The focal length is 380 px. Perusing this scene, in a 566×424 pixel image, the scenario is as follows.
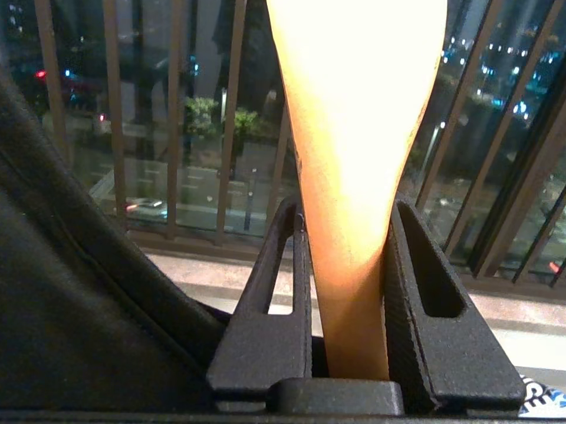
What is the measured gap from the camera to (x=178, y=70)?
89.2 centimetres

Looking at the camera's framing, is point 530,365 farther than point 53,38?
Yes

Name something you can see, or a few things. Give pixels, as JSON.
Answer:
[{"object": "dark garment", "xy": [19, 264]}]

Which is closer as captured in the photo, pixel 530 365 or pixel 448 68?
pixel 448 68

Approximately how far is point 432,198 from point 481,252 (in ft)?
0.82

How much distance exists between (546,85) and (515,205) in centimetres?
31.6

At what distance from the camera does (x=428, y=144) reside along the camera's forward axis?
0.96m

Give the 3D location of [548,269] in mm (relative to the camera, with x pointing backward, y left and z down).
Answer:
(-1136, -842, 182)

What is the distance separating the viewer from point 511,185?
1.01m

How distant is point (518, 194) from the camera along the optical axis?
987 millimetres

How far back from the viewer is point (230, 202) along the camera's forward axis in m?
1.06

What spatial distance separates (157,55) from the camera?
2.880 feet

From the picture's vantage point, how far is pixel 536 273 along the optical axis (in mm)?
1143

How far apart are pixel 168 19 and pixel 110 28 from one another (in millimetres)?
129

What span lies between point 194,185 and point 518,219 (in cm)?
91.1

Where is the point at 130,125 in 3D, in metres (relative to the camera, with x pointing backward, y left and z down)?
(-0.962, 0.372, -0.213)

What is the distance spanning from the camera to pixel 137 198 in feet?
3.49
